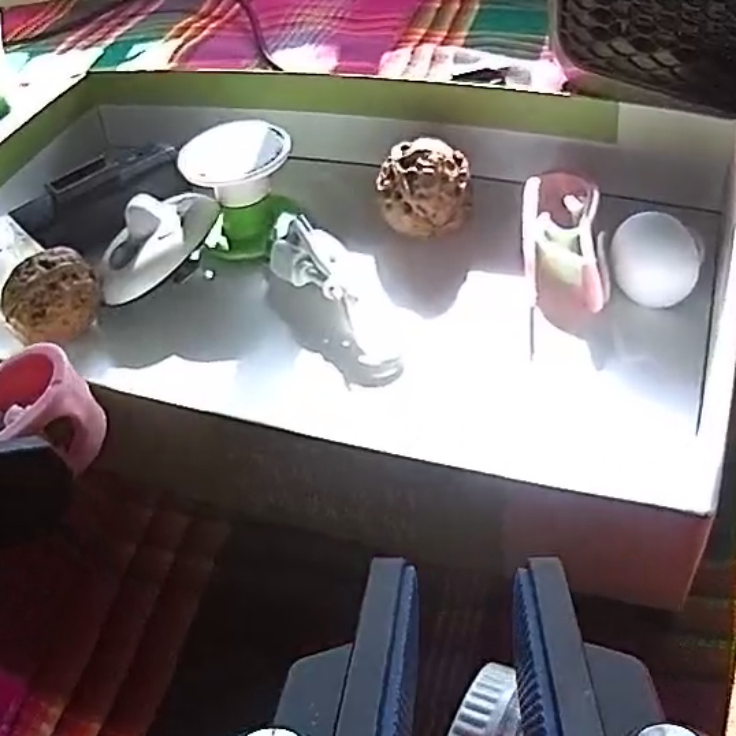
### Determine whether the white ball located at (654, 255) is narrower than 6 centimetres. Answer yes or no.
Yes.

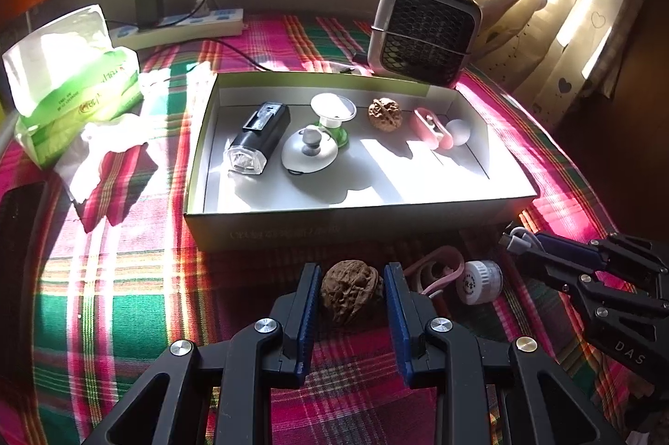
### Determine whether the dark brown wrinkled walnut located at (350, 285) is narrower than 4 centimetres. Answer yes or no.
Yes.

